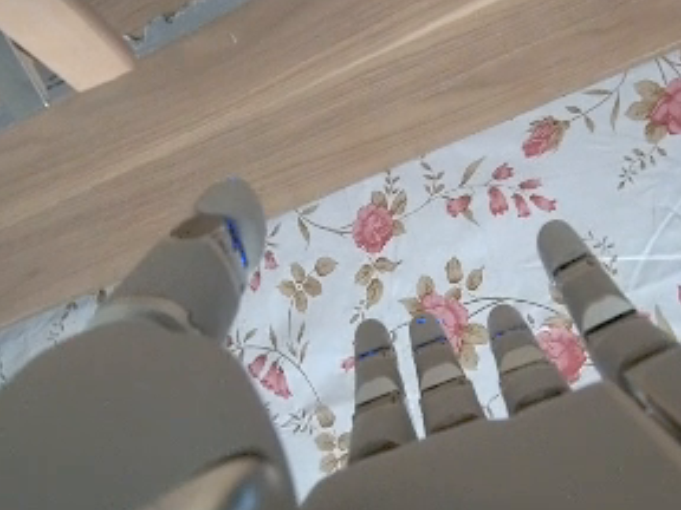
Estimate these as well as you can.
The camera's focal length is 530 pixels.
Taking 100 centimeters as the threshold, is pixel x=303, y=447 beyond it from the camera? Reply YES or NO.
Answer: NO
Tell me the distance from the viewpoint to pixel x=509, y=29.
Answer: approx. 39.9 centimeters
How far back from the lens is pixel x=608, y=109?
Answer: approx. 48.3 centimeters
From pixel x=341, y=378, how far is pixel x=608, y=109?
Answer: approx. 35.0 centimeters
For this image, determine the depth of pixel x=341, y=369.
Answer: approx. 52.4 centimeters
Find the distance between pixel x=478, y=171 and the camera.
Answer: approx. 51.5 centimeters
